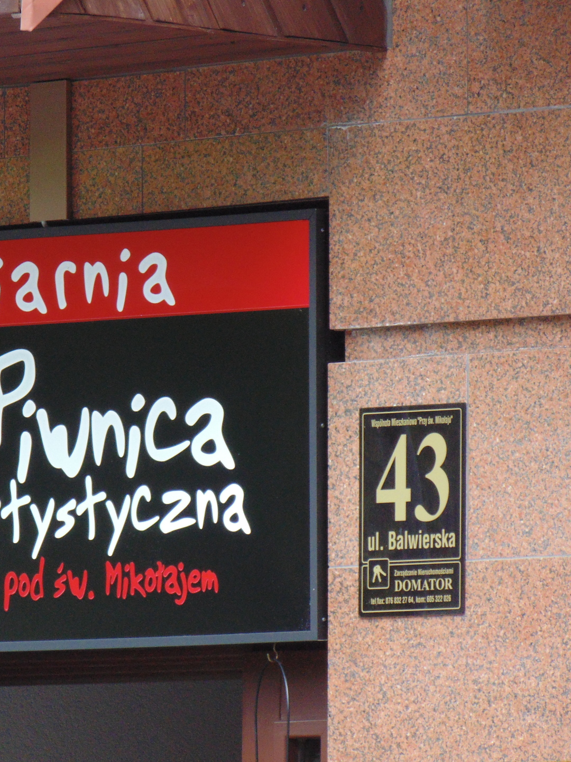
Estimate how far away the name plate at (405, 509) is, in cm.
1560.0
